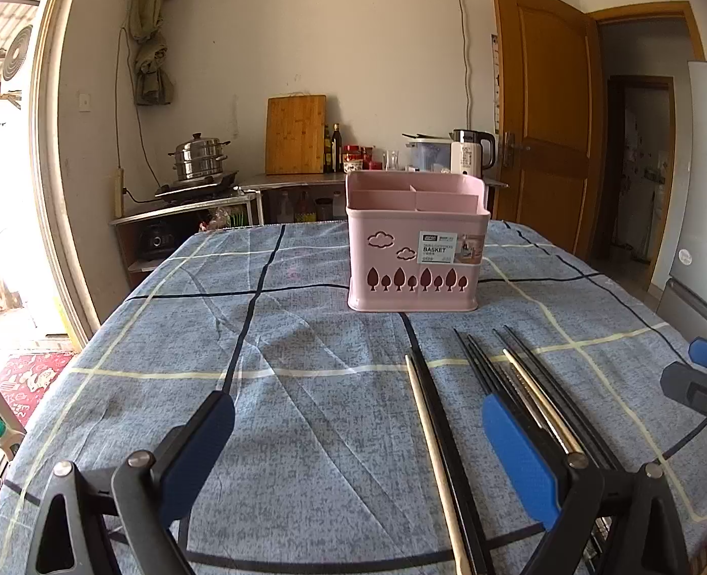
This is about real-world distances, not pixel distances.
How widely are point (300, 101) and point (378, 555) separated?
172.8 cm

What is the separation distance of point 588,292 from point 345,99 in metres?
1.54

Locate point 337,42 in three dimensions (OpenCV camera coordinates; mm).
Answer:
(-87, -1327, 1303)

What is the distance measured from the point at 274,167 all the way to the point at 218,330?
1.42m

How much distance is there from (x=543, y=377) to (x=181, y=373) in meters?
0.32

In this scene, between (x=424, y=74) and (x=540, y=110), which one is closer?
(x=540, y=110)

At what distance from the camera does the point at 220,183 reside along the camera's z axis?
1.20 metres

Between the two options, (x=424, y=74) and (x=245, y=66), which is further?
(x=424, y=74)

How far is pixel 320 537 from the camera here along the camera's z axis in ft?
0.40

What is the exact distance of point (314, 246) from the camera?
51.8 centimetres

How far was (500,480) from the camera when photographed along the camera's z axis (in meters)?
0.15

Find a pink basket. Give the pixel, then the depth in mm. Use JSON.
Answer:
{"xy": [414, 250], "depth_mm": 307}

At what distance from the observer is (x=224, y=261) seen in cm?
47.4

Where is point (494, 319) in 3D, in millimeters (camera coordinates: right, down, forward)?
(150, 33, 308)

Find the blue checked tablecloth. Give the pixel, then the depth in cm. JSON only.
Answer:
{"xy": [309, 412], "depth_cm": 20.5}

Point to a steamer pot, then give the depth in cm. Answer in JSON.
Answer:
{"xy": [198, 156], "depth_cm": 120.4}

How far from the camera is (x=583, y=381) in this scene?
212 millimetres

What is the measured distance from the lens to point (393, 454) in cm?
17.4

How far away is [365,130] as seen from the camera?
5.046 feet

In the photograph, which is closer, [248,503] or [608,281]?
[248,503]
